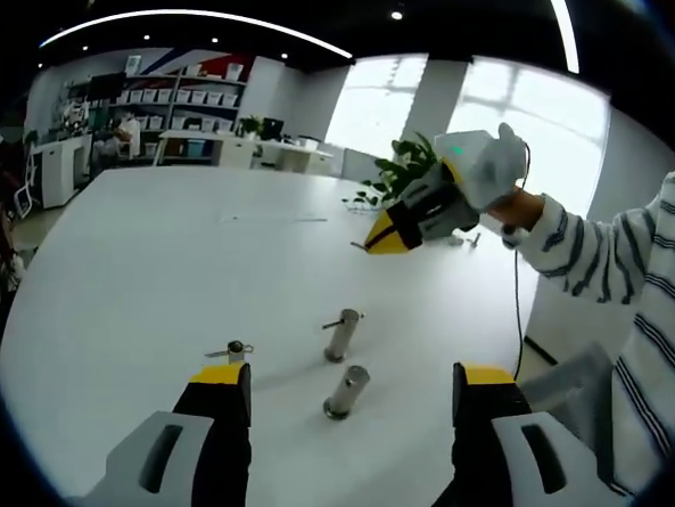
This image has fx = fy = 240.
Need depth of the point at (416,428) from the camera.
Looks like 18.8cm.
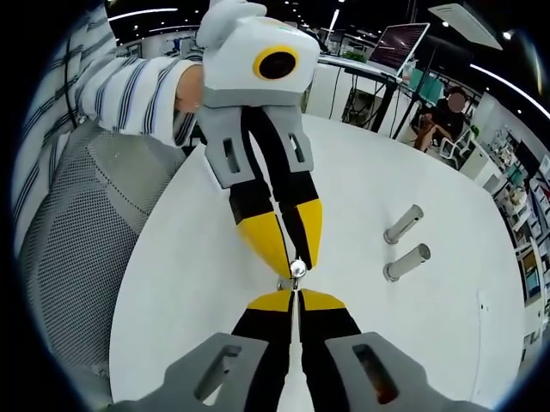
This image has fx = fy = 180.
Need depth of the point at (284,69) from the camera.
Looks like 8.6cm.
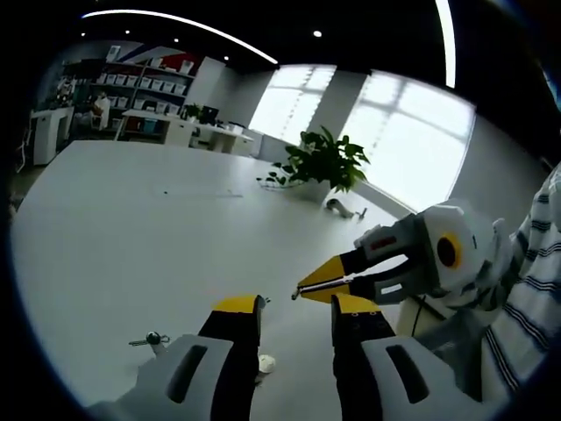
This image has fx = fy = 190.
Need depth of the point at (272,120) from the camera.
Looks like 351.0cm.
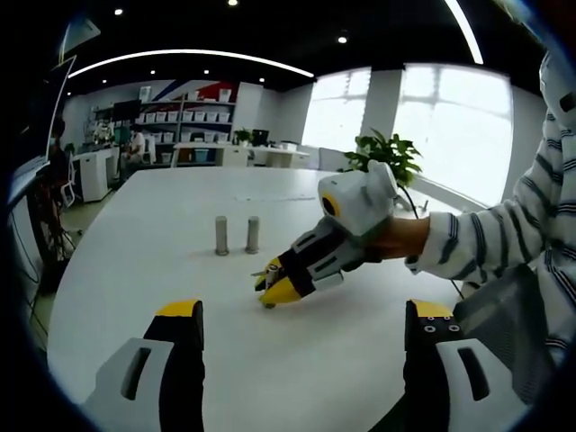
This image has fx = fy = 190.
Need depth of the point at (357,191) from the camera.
Looks like 17.5cm.
